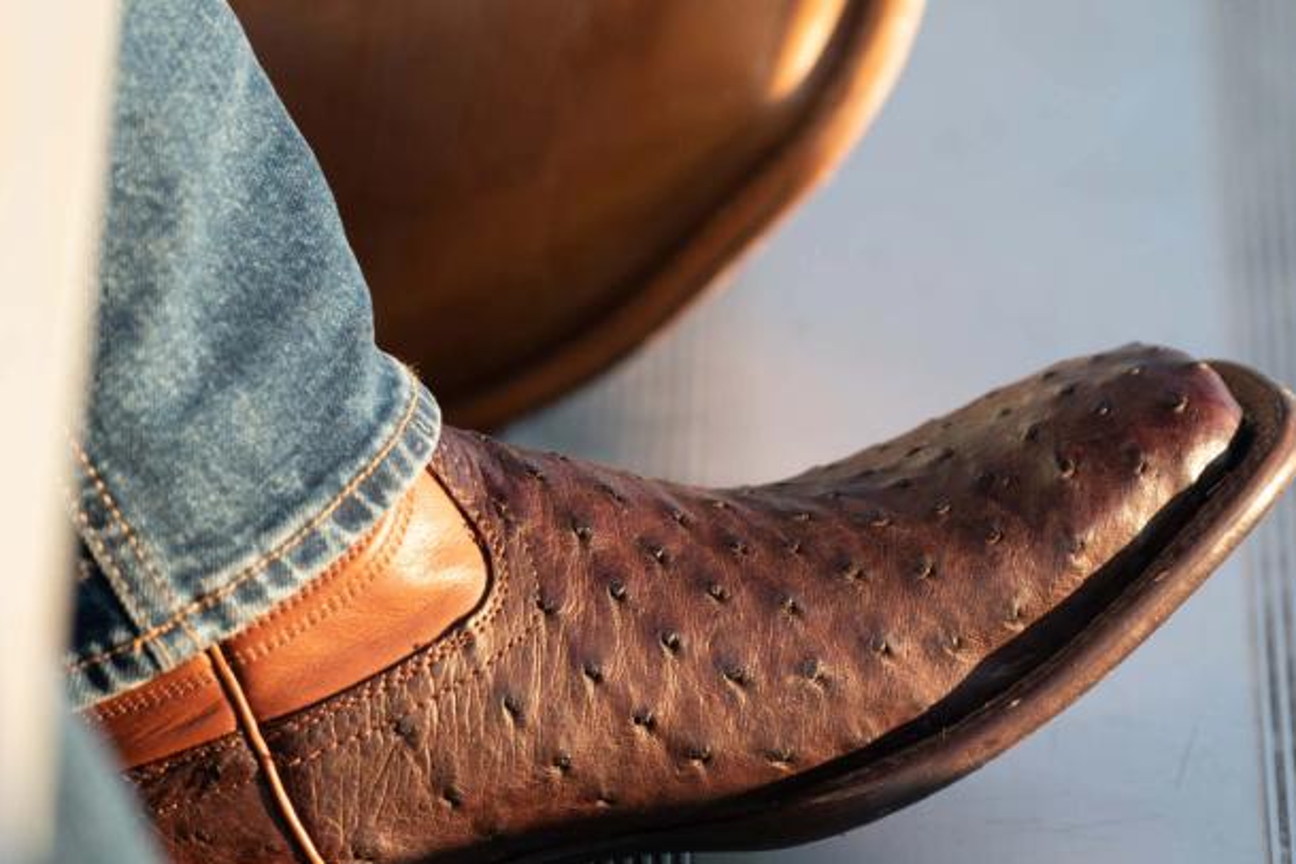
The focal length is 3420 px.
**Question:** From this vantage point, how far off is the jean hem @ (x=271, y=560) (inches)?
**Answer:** 28.9 inches

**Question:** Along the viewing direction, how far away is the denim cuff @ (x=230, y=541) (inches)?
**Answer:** 28.6 inches

